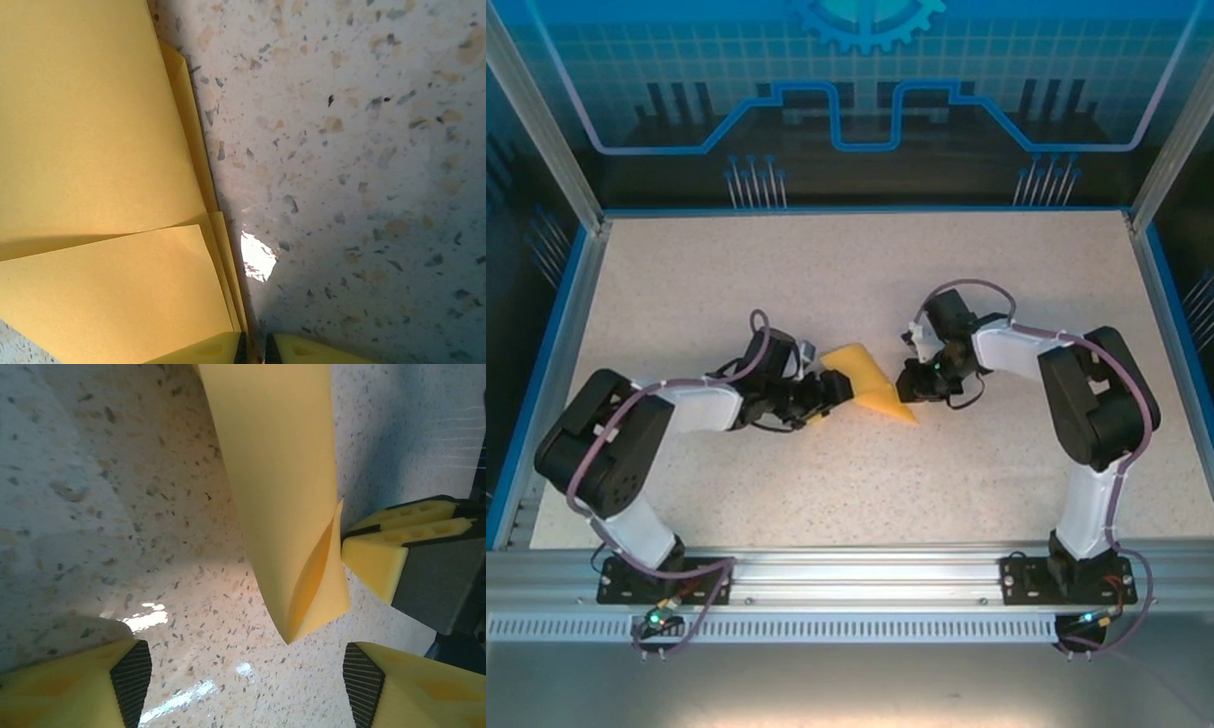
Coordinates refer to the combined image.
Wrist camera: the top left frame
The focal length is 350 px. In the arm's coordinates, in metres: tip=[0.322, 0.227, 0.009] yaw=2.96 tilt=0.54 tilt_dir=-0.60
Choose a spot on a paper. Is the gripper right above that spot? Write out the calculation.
Paper: pixel (72, 134)
Going straight down, the gripper lands at: (261, 345)
Error right in the picture ≈ -0.049 m
Error up in the picture ≈ 0.056 m
Picture right, in the arm's axes = (cos(yaw), sin(yaw)) = (cos(2.96), sin(2.96)) = (-0.984, 0.181)
Picture up, in the arm's axes = (-sin(yaw), cos(yaw)) = (-0.181, -0.984)
Move = error right · picture right + error up · picture up = -0.049 · (-0.984, 0.181) + 0.056 · (-0.181, -0.984) = (0.038, -0.064) m
Goal = tip + move = (0.322, 0.227) + (0.038, -0.064) = (0.360, 0.163) m
Length of the move = √(0.038² + (-0.064)²) = 0.074 m
Lined up (within 0.02 m)? 0.074 ≥ 0.02, so no
